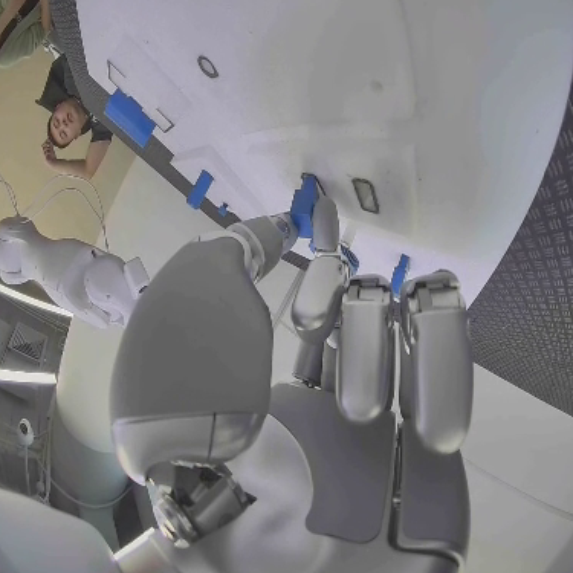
- From where this photo was taken, how far away is the spot at [162, 257], in centimeters? Number only.
= 115.4
- Estimate how far from the lens the spot at [469, 176] is. (Unit: centimeters) Number only.
= 5.8
- How far into the scene is the spot at [179, 226], counting from the camera, in centimeters? Number only.
= 116.9
- At what distance from the camera does the spot at [471, 210] appear, in centimeters? Number only.
= 7.0
- Tell me how far into the scene the spot at [394, 130] sits, measured from the camera. (Unit: centimeters) Number only.
= 6.7
- Is the spot at [404, 182] less than 20cm out from the lens? Yes or no?
= yes
